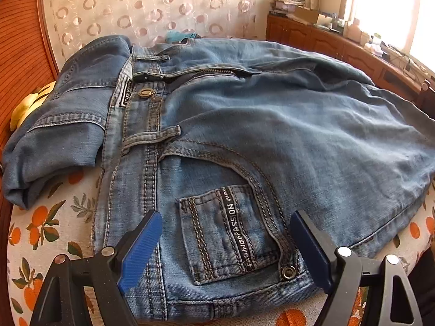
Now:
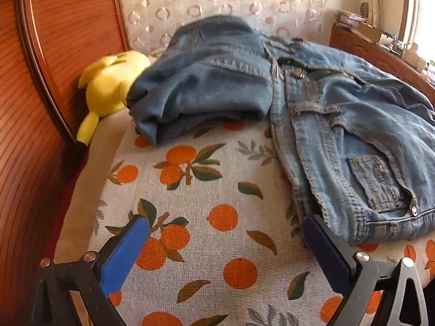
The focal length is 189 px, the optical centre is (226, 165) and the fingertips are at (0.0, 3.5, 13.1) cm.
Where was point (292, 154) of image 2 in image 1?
[104, 210]
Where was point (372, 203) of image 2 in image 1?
[195, 270]
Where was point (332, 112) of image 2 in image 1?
[167, 138]
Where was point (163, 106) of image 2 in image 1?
[15, 180]
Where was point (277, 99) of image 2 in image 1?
[110, 137]
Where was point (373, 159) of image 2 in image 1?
[221, 195]
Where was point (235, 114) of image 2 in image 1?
[65, 170]
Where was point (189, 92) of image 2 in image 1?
[30, 160]
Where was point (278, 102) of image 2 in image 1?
[111, 141]
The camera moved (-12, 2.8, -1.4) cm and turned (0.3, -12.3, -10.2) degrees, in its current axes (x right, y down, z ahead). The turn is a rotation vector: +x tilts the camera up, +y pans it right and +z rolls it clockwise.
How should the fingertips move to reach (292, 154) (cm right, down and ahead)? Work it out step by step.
Match in image 1: (104, 210)
Lens distortion: too large to triangulate
Depth ~ 14.6 cm
Right of the camera ~ 5.4 cm
Down from the camera ~ -0.9 cm
Offset = (right, down, depth) - fingertips = (5.4, -0.9, 14.6) - (0.0, 3.5, 13.1) = (5.4, -4.4, 1.5) cm
Between the fingers? no
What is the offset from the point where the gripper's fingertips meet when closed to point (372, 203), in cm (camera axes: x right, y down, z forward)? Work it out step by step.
Match in image 1: (195, 270)
Lens distortion: too large to triangulate
Depth ~ 11.3 cm
Right of the camera ~ 11.5 cm
Down from the camera ~ 2.9 cm
Offset = (right, down, depth) - fingertips = (11.5, 2.9, 11.3) - (0.0, 3.5, 13.1) = (11.5, -0.6, -1.8) cm
Between the fingers? no
